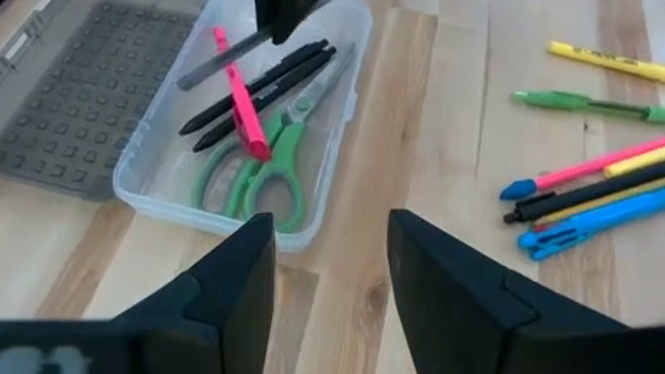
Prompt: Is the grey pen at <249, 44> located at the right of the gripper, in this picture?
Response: no

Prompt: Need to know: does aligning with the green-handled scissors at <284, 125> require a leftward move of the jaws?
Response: yes

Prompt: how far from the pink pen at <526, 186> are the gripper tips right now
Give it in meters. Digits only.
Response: 0.253

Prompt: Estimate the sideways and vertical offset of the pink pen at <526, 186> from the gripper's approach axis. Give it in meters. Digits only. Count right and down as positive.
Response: 0.147, 0.073

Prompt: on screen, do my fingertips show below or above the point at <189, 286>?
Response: above

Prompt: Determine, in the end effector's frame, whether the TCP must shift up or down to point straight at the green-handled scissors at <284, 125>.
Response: down

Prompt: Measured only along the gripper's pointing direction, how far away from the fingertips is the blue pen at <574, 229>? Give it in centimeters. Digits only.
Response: 16.5

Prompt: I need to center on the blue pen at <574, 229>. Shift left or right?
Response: right

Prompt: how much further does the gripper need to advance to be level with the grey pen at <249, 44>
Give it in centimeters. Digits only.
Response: 22.3

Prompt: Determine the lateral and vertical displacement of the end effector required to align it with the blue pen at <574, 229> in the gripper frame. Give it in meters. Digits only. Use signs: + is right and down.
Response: 0.168, 0.091

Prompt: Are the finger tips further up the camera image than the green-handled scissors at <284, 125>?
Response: no

